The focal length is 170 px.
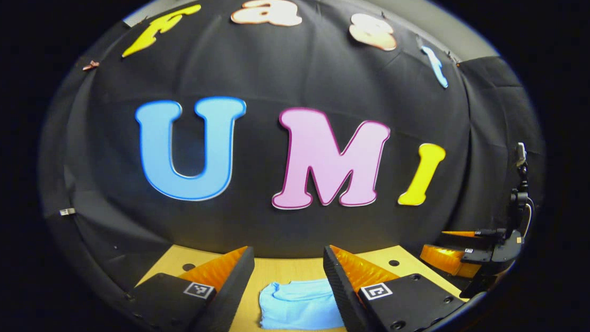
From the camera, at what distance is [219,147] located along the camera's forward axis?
391 millimetres

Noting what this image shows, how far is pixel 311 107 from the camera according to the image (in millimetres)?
414

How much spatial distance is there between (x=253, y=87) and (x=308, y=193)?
0.357m

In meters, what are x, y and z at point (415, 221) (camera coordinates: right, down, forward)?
(0.557, 0.279, 0.599)

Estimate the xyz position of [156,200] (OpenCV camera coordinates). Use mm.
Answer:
(-438, 118, 393)

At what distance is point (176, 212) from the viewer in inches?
16.57

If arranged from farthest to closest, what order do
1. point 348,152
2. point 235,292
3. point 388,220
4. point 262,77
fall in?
point 388,220 > point 348,152 > point 262,77 > point 235,292

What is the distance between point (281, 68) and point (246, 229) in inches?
21.24

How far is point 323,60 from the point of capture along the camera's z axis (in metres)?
0.389

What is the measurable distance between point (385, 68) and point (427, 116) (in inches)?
10.14

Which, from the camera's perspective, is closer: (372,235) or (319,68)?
(319,68)

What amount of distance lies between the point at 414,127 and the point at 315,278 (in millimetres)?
702

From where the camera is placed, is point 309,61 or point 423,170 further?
point 423,170

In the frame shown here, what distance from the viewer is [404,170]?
1.704ft

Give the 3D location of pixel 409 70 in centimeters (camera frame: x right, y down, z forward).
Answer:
(42.7, -41.0, 42.5)

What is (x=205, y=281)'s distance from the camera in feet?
0.220

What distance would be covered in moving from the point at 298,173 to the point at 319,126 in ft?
0.505

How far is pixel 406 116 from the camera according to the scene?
466mm

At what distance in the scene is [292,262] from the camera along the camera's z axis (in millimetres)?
570

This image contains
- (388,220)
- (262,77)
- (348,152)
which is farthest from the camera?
(388,220)

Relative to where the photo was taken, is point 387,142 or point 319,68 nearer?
point 319,68

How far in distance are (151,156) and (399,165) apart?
78.3cm

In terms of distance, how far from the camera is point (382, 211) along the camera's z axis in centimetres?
55.4
